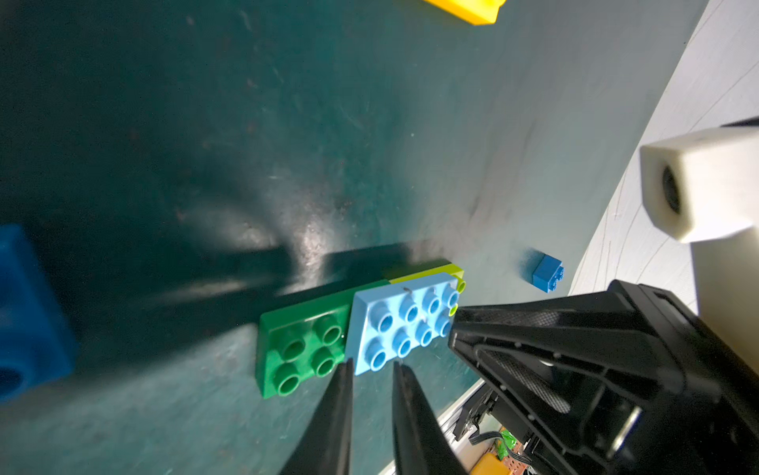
In this image, is the dark green rectangular plastic brick at pixel (301, 332) less than 64 millimetres from the tips of the fingers? Return a boolean.
True

What tool-frame translation puts the tip on the light blue brick at pixel (399, 314)?
10 millimetres to the right; 3 millimetres up; 30 millimetres forward

